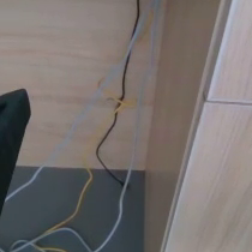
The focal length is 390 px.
* **viewer distance to the point at (101, 226):** 1156 mm
* **camera-to-point at (108, 217) distance:** 1170 mm
* **est. distance the point at (172, 154) to the point at (65, 164):** 730 mm
* **camera proximity the point at (65, 164) vs the point at (172, 154):** The point at (172, 154)
* **3D dist the point at (148, 203) to the point at (101, 226):** 195 mm
* **camera range to the point at (205, 130):** 440 mm
* **the point at (83, 8) camera depth:** 857 mm
